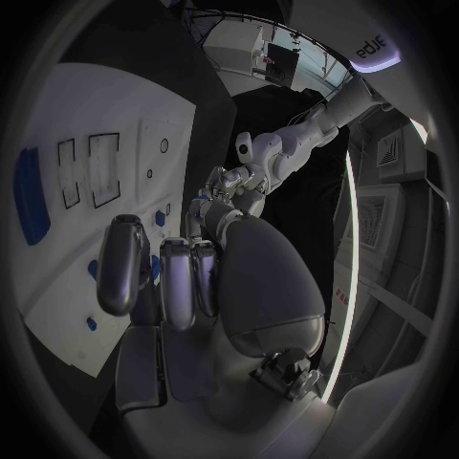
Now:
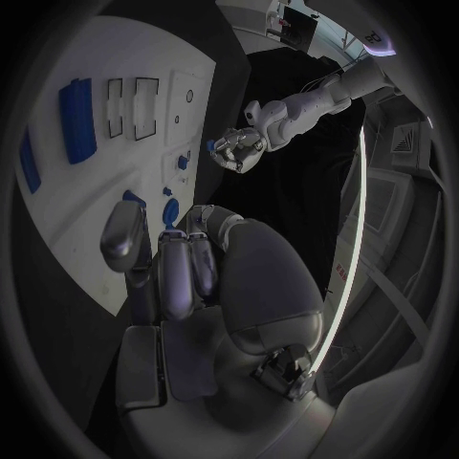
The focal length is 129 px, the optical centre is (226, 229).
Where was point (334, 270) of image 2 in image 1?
[334, 295]
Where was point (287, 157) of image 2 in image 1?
[276, 195]
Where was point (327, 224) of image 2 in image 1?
[323, 255]
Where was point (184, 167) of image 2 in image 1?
[161, 224]
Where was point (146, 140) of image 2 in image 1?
[110, 204]
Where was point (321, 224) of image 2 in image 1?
[317, 257]
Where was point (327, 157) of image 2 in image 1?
[316, 187]
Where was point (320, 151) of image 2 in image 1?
[309, 183]
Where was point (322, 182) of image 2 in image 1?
[314, 214]
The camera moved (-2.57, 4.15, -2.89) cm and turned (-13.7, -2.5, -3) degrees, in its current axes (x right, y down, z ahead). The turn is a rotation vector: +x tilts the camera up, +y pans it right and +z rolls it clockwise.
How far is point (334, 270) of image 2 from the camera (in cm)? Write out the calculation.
Match in image 1: (334, 295)
Lens distortion: too large to triangulate
Depth by eye ≈ 189.1 cm
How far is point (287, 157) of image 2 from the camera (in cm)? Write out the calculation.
Match in image 1: (276, 195)
Lens distortion: too large to triangulate
Depth by eye ≈ 77.3 cm
